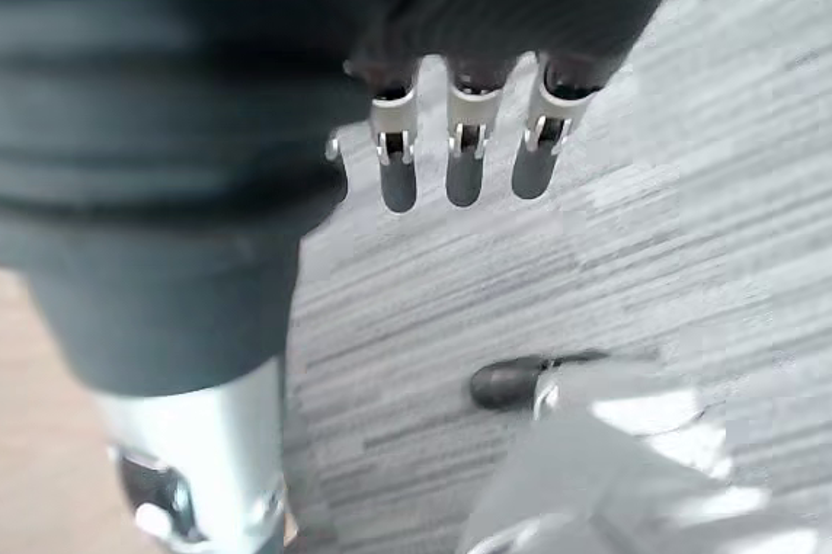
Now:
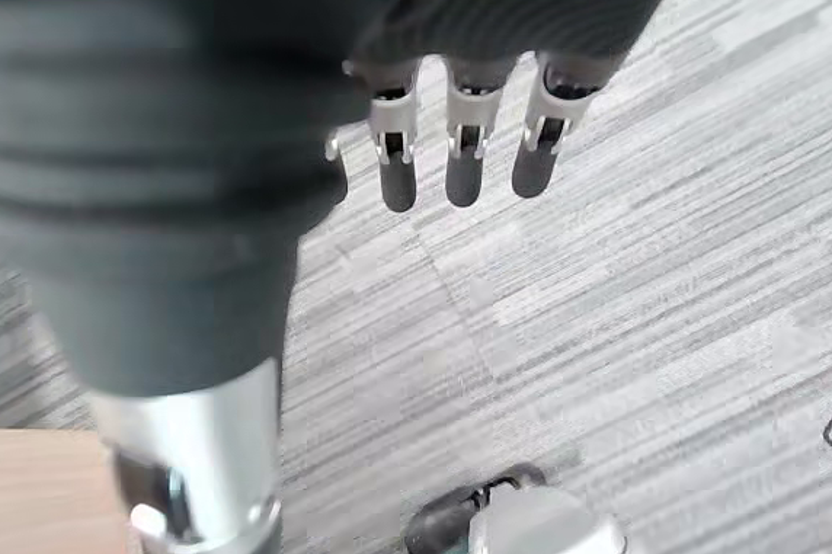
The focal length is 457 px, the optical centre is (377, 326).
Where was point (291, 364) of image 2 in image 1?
[367, 233]
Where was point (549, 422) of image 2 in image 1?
[633, 314]
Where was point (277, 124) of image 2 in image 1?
on the gripper
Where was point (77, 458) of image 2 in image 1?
hidden
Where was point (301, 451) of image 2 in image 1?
[375, 321]
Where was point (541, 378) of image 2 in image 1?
[634, 268]
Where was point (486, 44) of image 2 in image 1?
on the gripper
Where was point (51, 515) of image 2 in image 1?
hidden
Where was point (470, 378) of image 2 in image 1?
[553, 263]
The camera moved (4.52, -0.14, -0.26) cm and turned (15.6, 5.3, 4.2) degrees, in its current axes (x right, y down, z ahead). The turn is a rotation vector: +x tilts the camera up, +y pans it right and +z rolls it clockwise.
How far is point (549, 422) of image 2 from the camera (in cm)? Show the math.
Match in image 1: (633, 314)
Lens distortion: small
With the camera's turn undone = (633, 314) rotated by (-15.6, -5.3, -4.2) degrees = (588, 421)
Shift in x = 588 − 549 = 39 px
Pixels from centre = 588 − 377 = 211 px
Depth = (focal length × move right − pixels from centre × move ahead) / shift = (457 × 4.52 − 211 × (-0.26)) / 39 = (2065.64 − (-54.86)) / 39 = 2120.5 / 39 = 54.4 cm
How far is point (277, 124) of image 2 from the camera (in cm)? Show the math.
Match in image 1: it moves with the camera, so can't triangulate
Estimated depth ≈ 5.4 cm
